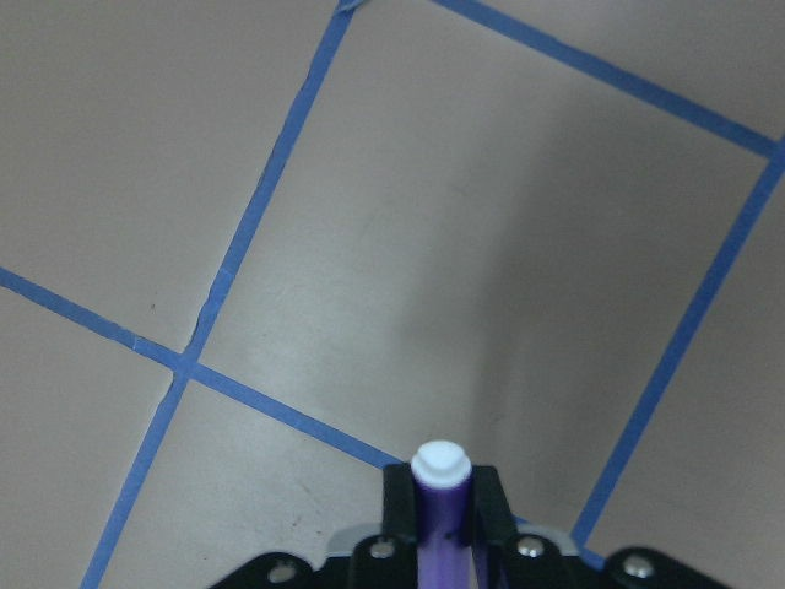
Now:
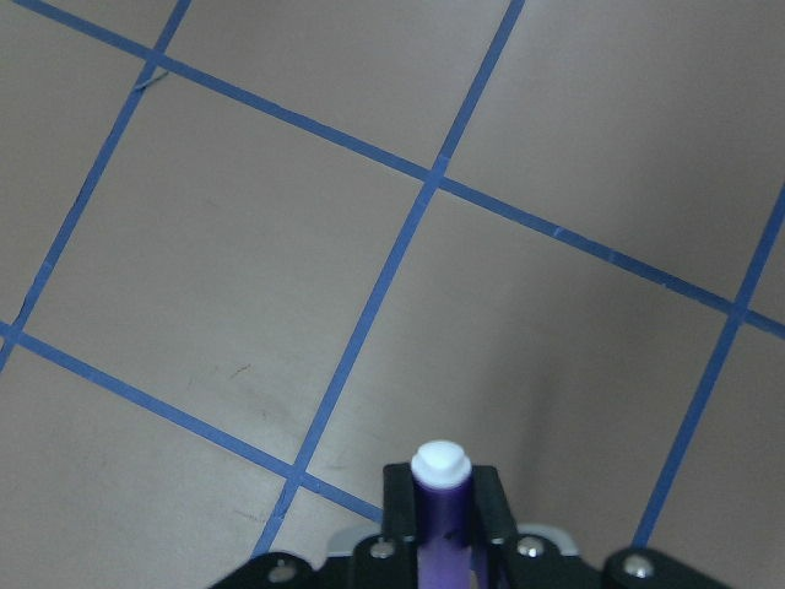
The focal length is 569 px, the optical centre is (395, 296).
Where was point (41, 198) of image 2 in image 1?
[209, 176]
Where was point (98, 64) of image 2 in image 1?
out of view
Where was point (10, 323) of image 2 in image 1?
[180, 352]
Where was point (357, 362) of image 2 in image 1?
[662, 415]
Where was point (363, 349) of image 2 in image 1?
[672, 397]
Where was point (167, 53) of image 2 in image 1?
out of view
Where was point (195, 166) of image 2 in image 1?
[433, 132]
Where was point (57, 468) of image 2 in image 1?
[257, 538]
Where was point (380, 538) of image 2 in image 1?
on the gripper
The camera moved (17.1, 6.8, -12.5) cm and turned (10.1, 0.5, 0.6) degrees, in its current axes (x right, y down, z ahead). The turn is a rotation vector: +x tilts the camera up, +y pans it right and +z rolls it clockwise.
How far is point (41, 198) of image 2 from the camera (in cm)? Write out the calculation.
Same point in image 1: (209, 176)
Lens distortion: small
Without the rotation = (209, 176) rotated by (-10.1, -0.5, -0.6) degrees = (207, 280)
Disparity in x = 207 - 41 = 166 px
Pixels from centre = 207 - 395 = -188 px
Depth = (focal length * move right - pixels from centre * move ahead) / disparity = (569 * 17.1 - (-188) * (-12.5)) / 166 = (9729.9 - 2350) / 166 = 7379.9 / 166 = 44.5 cm
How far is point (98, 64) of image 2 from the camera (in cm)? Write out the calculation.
Same point in image 1: out of view, so can't triangulate
Depth by eye ~ 45.1 cm
